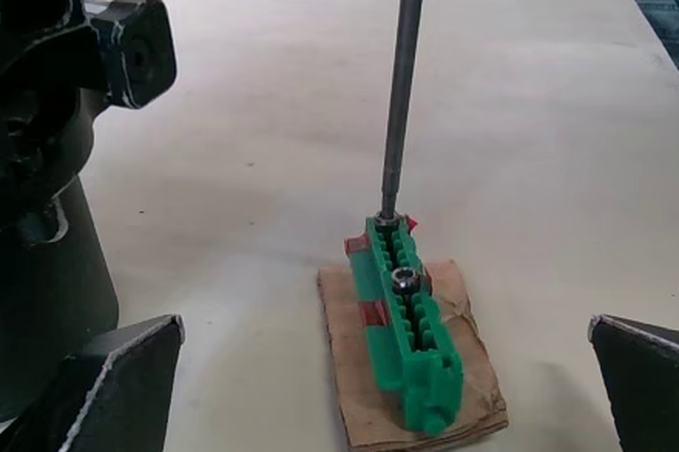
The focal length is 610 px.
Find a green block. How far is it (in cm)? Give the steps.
Pixel: (411, 346)
Edge pixels: (366, 340), (438, 312)
Size in pixels = sqrt((438 - 366)^2 + (340 - 312)^2) = 77 px
Real size ≈ 1.3 cm
Depth = focal length * real size / size in pixels = 610 * 1.3 / 77 = 10.3 cm
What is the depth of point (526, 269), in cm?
13.5
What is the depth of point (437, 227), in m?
0.15
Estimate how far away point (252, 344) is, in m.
0.12
